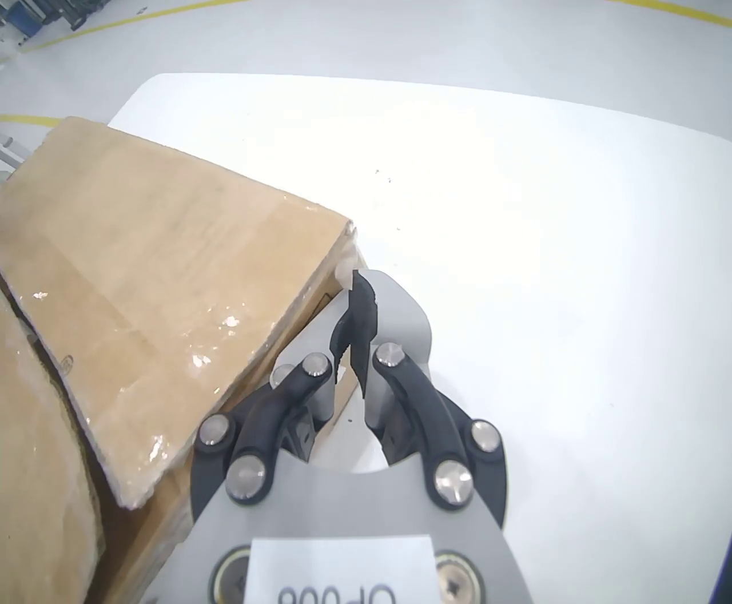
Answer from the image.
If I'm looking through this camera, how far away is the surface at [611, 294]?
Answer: 0.213 metres
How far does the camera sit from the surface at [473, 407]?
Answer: 0.217 metres
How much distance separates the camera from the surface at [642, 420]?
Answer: 0.183 metres
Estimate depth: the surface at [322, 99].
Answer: 0.379 metres
